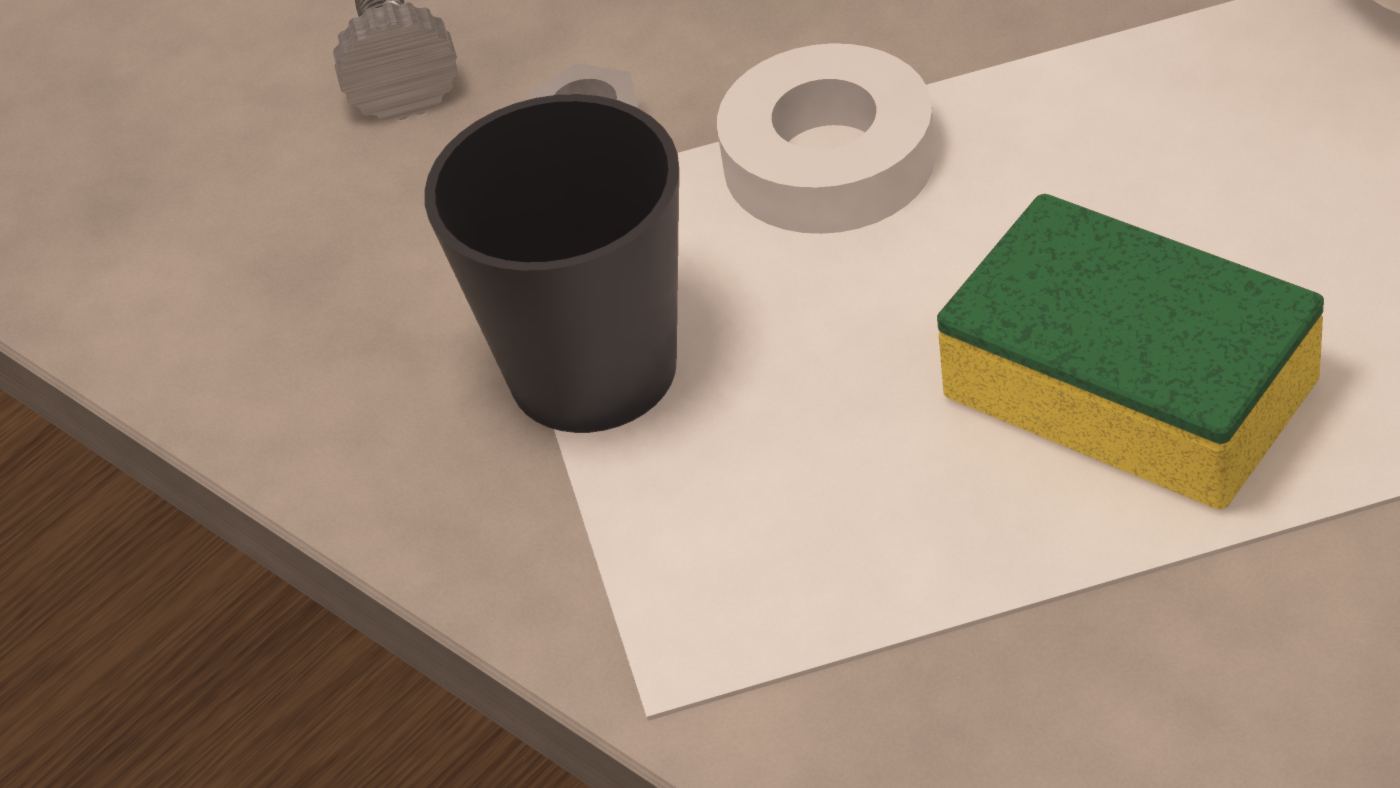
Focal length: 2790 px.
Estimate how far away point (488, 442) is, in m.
0.798
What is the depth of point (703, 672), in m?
0.730
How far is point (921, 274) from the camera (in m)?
0.821
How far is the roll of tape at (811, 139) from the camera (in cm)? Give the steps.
Actual size ≈ 6.4 cm
Endpoints: (720, 147), (933, 129)
Apparent size = √((933 - 720)² + (147 - 129)²) = 214 px
Depth = focal length · actual size / apparent size = 2790 · 6.4 / 214 = 83.4 cm
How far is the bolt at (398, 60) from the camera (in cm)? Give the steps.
Actual size ≈ 3.8 cm
Endpoints: (335, 60), (455, 60)
Apparent size = 455 - 335 = 120 px
Depth = focal length · actual size / apparent size = 2790 · 3.8 / 120 = 88.3 cm
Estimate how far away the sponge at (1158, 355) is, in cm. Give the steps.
Actual size ≈ 9.6 cm
Endpoints: (968, 277), (1294, 412)
Apparent size = √((1294 - 968)² + (412 - 277)²) = 353 px
Depth = focal length · actual size / apparent size = 2790 · 9.6 / 353 = 75.9 cm
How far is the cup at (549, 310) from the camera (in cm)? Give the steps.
Actual size ≈ 9.4 cm
Endpoints: (548, 427), (553, 95)
Apparent size = √((553 - 548)² + (427 - 95)²) = 332 px
Depth = focal length · actual size / apparent size = 2790 · 9.4 / 332 = 79.0 cm
